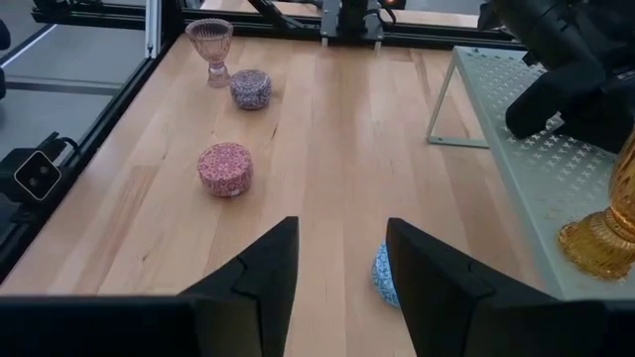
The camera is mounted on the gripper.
Width across the mauve patterned holder located at column 225, row 167, please. About 6.1 cm across.
